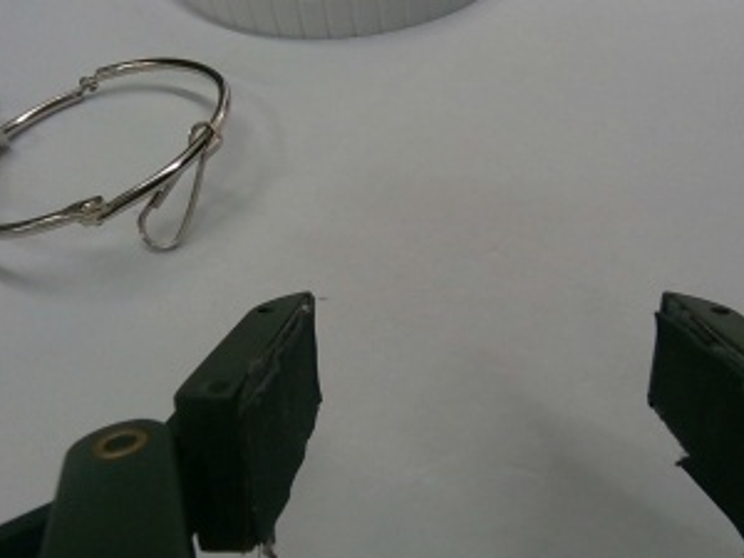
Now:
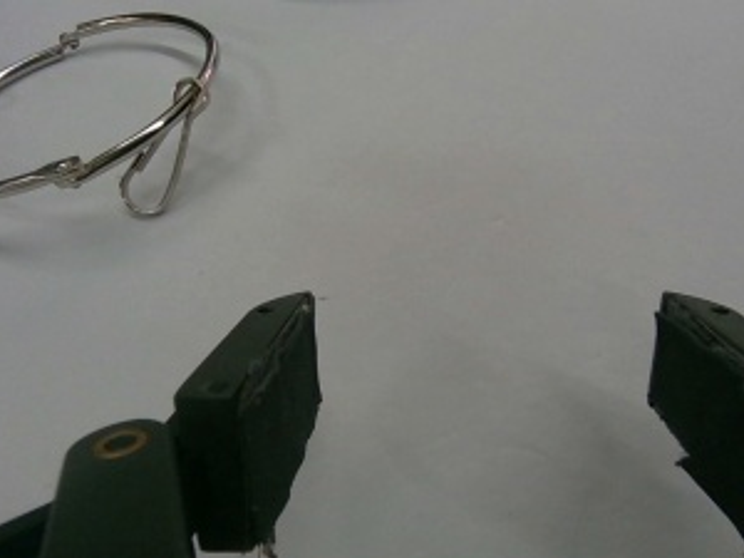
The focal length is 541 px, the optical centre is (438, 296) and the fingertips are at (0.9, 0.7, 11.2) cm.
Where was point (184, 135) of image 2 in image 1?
[199, 174]
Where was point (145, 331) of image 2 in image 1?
[161, 358]
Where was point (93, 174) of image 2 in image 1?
[114, 212]
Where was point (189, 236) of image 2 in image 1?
[203, 269]
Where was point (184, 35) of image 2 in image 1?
[198, 79]
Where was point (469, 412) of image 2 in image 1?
[468, 426]
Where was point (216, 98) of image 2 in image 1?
[227, 139]
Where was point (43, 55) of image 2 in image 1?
[64, 97]
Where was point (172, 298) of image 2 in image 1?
[187, 328]
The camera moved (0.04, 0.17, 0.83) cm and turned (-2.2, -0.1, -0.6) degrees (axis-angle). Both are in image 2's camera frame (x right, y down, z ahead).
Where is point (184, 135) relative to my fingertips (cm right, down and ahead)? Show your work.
Same point in image 1: (199, 174)
Lens distortion: small
Corrected for the turn = (199, 174) rotated by (2.2, 0.1, 0.6) degrees = (199, 150)
Shift in x = 199 - 184 = 15 px
Pixels from centre = 199 - 438 = -239 px
Depth = (focal length × move right - pixels from centre × move ahead) / shift = (541 × 0.04 - (-239) × 0.83) / 15 = (21.64 - (-198.37)) / 15 = 220.01 / 15 = 14.7 cm
Right of the camera = (x - centre x) × depth / focal length = (184 - 438) × 14.7 / 541 = -6.9 cm
Down from the camera = (y - centre y) × depth / focal length = (135 - 296) × 14.7 / 541 = -4.4 cm
From the fingertips = (right, down, depth) - fingertips = (-6.9, -4.4, 14.7) - (0.9, 0.7, 11.2) = (-7.8, -5.1, 3.5) cm
Between the fingers? no
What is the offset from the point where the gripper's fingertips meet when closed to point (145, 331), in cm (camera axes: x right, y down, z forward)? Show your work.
Same point in image 1: (161, 358)
Lens distortion: small
Corrected for the turn = (161, 358) rotated by (2.2, 0.1, 0.6) degrees = (163, 334)
Shift in x = 163 - 145 = 18 px
Pixels from centre = 163 - 438 = -275 px
Depth = (focal length × move right - pixels from centre × move ahead) / shift = (541 × 0.04 - (-275) × 0.83) / 18 = (21.64 - (-228.25)) / 18 = 249.89 / 18 = 13.9 cm
Right of the camera = (x - centre x) × depth / focal length = (145 - 438) × 13.9 / 541 = -7.5 cm
Down from the camera = (y - centre y) × depth / focal length = (331 - 296) × 13.9 / 541 = 0.9 cm
From the fingertips = (right, down, depth) - fingertips = (-7.5, 0.9, 13.9) - (0.9, 0.7, 11.2) = (-8.4, 0.2, 2.7) cm
Between the fingers? no
